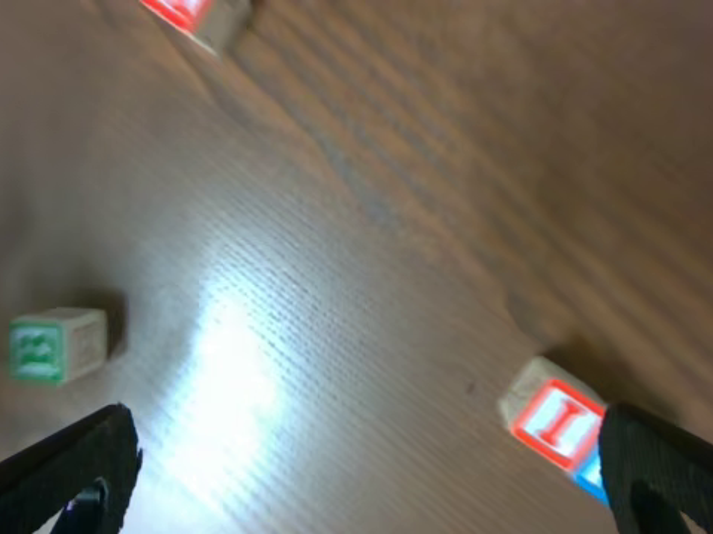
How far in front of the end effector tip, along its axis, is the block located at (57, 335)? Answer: Roughly 118 millimeters.
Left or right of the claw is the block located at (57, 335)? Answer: Left.
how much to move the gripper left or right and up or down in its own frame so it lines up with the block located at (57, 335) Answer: Left 144 millimeters / down 53 millimeters.
